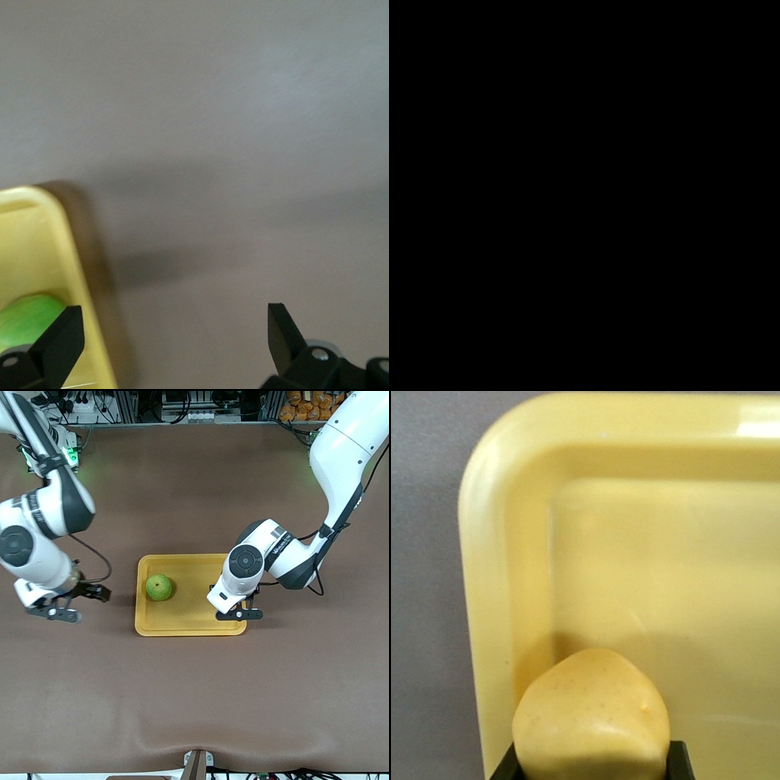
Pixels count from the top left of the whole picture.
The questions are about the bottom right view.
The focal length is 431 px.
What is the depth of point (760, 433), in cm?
14.0
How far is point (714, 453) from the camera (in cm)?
14.7
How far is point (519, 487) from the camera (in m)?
0.15
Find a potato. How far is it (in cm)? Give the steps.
Pixel: (591, 726)
Opposite edges: (523, 770), (669, 734)
Apparent size = √((669 - 523)² + (770 - 734)²) = 150 px
Real size ≈ 4.6 cm
Distance from the camera = focal length × real size / apparent size = 431 × 4.6 / 150 = 13.2 cm
